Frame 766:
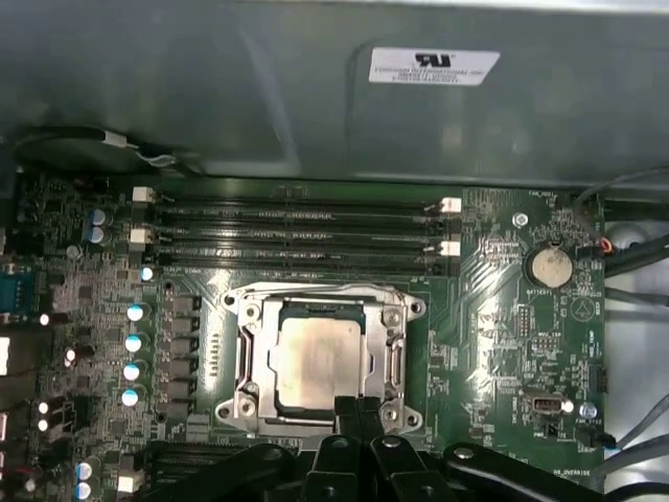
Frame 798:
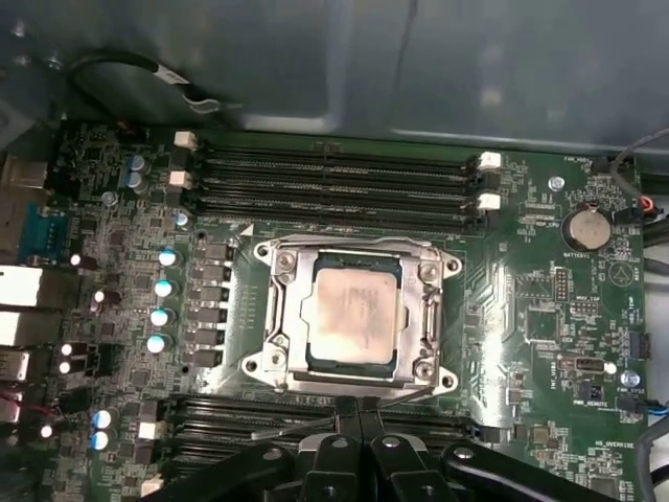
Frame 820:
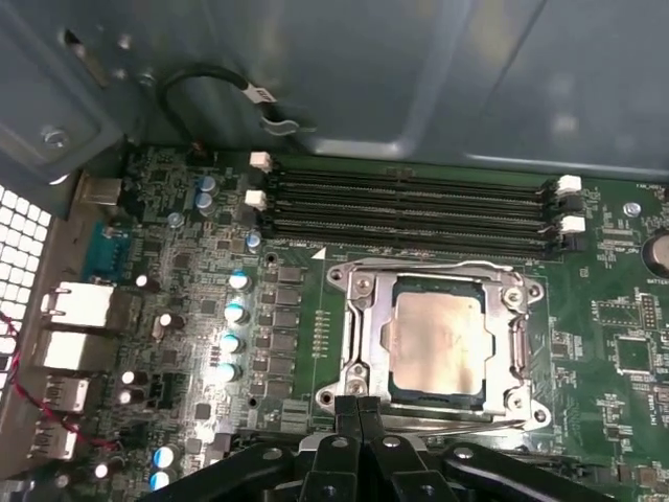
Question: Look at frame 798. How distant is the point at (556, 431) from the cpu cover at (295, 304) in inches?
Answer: Around 5.4 in.

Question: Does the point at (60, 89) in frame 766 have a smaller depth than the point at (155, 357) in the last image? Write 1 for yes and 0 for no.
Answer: 1

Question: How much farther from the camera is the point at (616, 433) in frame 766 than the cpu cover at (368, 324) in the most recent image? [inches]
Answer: 1.2 in.

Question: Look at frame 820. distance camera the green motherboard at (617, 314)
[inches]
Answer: Around 7.6 in.

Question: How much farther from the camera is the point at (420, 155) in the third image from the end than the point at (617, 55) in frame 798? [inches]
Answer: 1.4 in.

